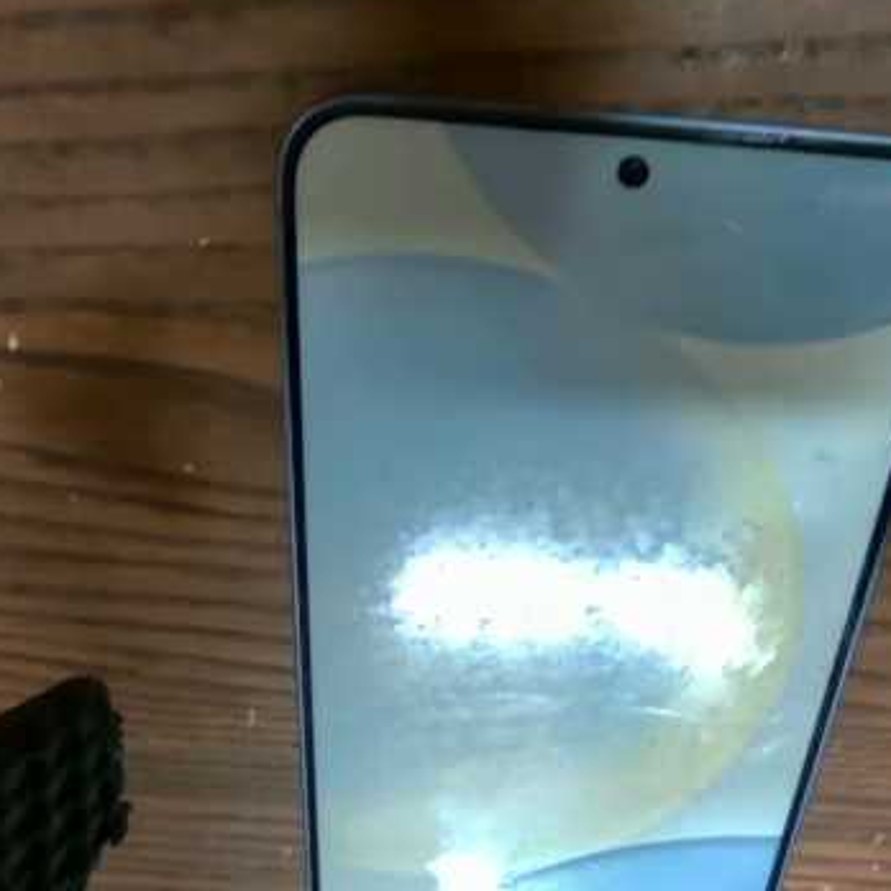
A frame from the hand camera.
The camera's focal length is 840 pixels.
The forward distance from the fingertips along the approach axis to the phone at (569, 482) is 0.02 m.
